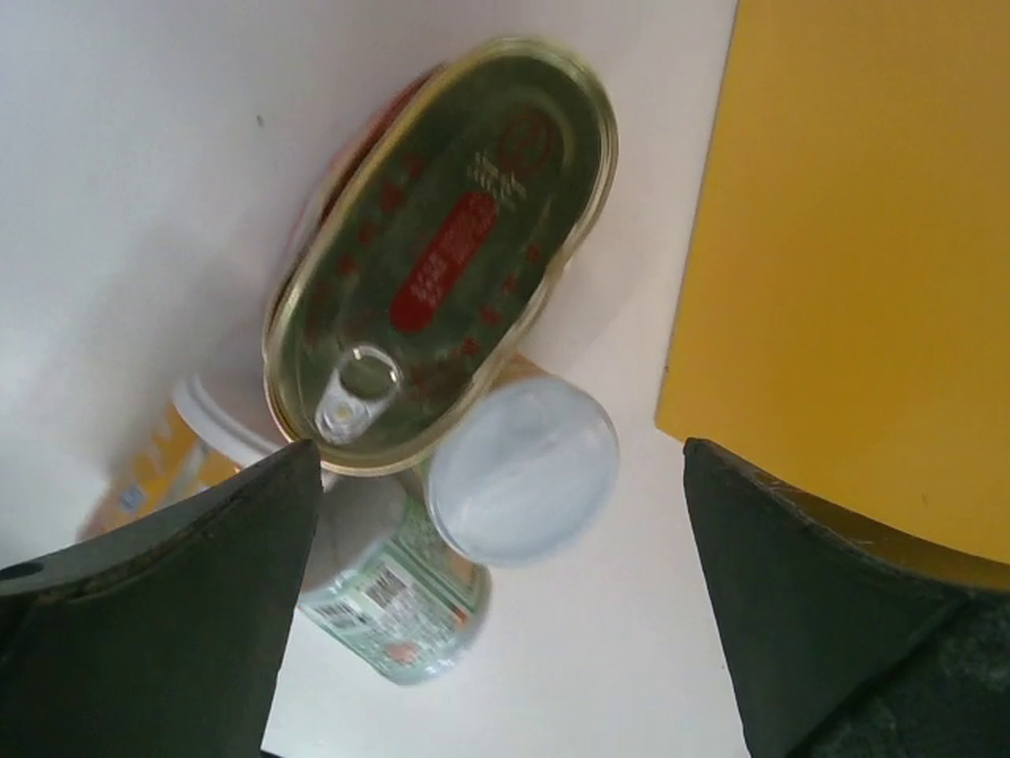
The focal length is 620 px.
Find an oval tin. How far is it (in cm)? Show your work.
Pixel: (436, 259)
Edges: (344, 191), (534, 318)
Size in the image = √((534 - 344)² + (318 - 191)²) = 229 px
Real size ≈ 7.2 cm
Depth = focal length · real size / size in the image = 620 · 7.2 / 229 = 19.5 cm
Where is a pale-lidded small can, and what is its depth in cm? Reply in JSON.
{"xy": [387, 588], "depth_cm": 24.1}
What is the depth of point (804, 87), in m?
0.258
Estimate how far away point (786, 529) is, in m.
0.095
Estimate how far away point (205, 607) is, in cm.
9.3
